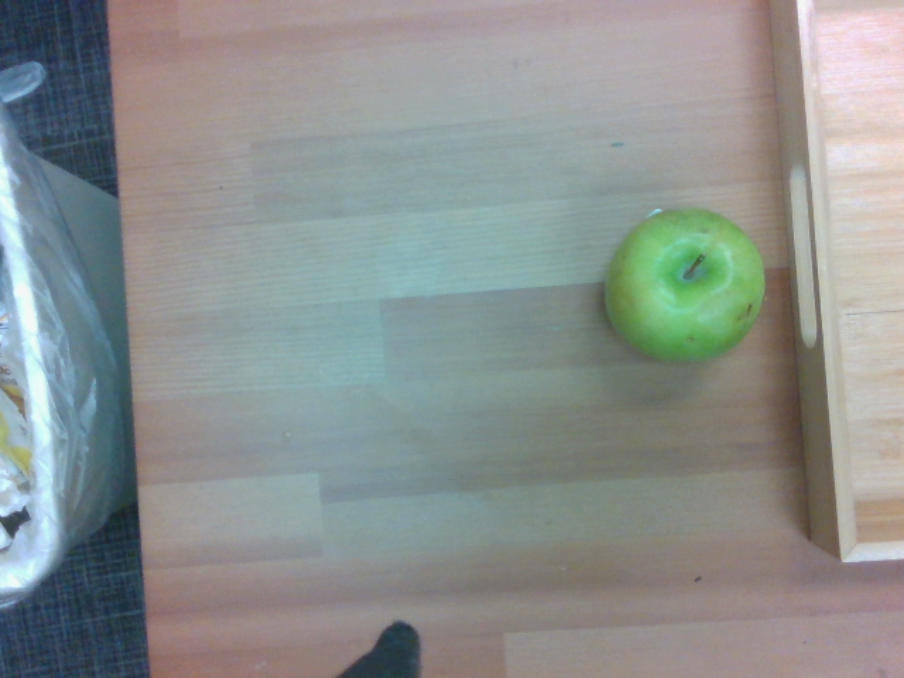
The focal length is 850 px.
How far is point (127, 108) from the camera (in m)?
0.408
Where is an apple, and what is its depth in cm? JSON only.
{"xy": [685, 281], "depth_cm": 34.9}
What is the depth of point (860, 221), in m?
0.395
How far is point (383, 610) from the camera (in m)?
0.394
